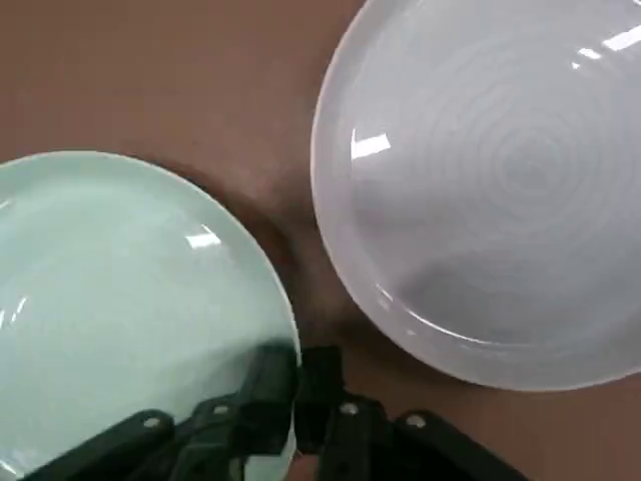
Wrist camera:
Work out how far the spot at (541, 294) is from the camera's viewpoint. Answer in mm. The camera is 170mm from the spot at (541, 294).
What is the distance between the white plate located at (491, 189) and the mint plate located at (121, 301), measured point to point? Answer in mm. 169mm
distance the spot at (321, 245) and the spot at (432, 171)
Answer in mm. Around 57mm, point to point.
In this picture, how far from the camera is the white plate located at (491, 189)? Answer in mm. I'd say 166mm.
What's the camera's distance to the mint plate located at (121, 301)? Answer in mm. It's about 171mm away.
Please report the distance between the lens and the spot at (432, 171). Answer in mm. I'd estimate 165mm.
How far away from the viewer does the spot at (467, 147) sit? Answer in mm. Approximately 164mm.
